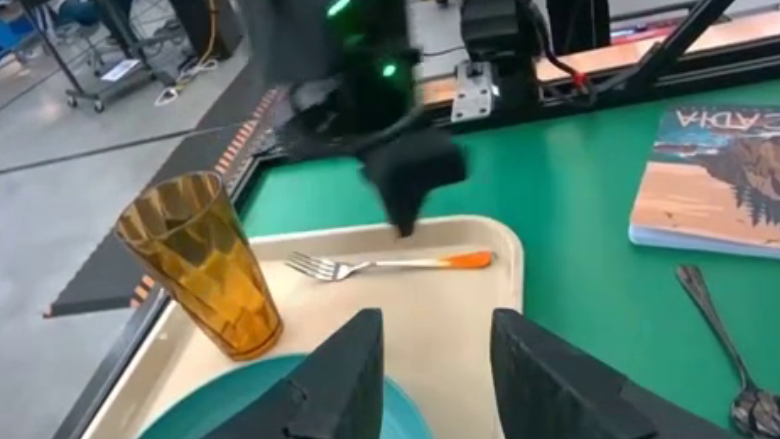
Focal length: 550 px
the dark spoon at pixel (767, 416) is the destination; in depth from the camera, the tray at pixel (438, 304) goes closer
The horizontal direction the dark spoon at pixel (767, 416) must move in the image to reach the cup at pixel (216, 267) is left.
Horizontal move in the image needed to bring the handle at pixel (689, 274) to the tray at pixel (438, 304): left.
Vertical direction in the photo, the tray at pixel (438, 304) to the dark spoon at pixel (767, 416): down.
